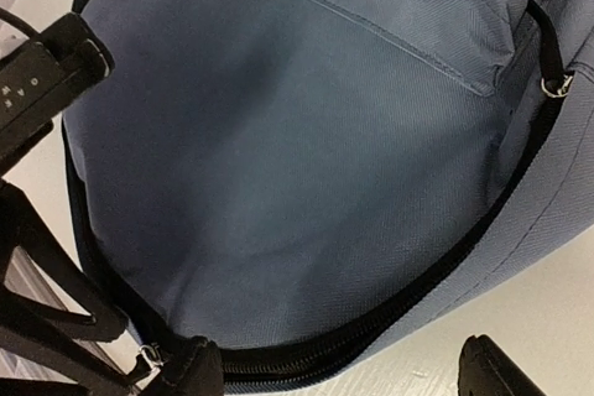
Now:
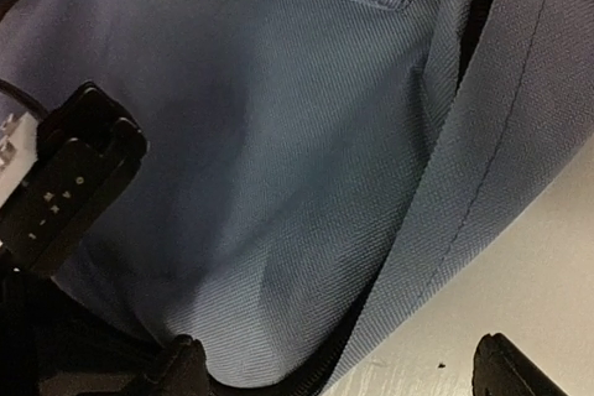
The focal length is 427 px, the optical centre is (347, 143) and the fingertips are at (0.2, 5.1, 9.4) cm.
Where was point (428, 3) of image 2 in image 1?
[510, 96]
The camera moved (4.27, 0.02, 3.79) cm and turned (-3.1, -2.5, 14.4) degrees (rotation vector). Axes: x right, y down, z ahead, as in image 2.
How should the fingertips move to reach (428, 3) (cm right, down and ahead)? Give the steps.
Match in image 1: (510, 96)
Lens distortion: small
Corrected for the turn = (510, 96) rotated by (3.1, 2.5, -14.4) degrees = (513, 29)
Shift in x = 513 - 428 = 85 px
Pixels from centre = 513 - 347 = 166 px
Depth = (focal length * move right - pixels from centre * move ahead) / shift = (427 * 4.27 - 166 * 3.79) / 85 = (1823.29 - 629.14) / 85 = 1194.15 / 85 = 14.0 cm
Right of the camera ≈ 2.8 cm
Down from the camera ≈ -4.8 cm
Offset = (right, down, depth) - fingertips = (2.8, -4.8, 14.0) - (0.2, 5.1, 9.4) = (2.6, -9.9, 4.6) cm
If I closed now, would that point be between the fingertips? no
